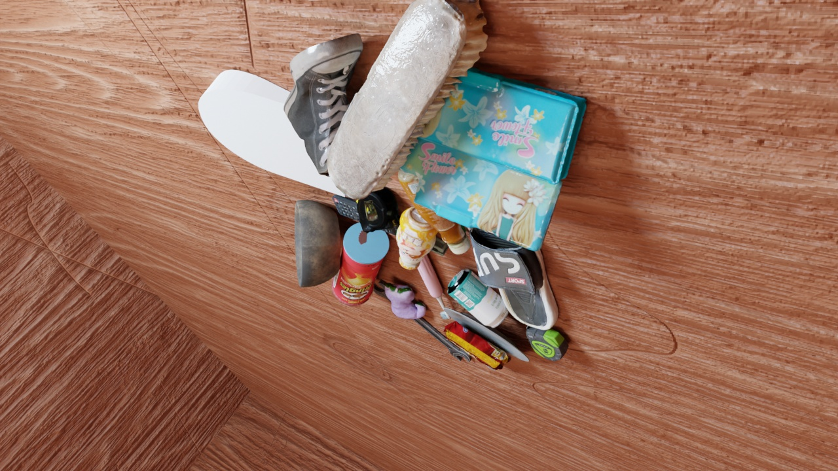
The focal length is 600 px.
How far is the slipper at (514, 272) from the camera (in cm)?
89.8
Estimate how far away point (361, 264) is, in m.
1.105
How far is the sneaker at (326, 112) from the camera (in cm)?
76.5
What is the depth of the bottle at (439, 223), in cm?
86.5
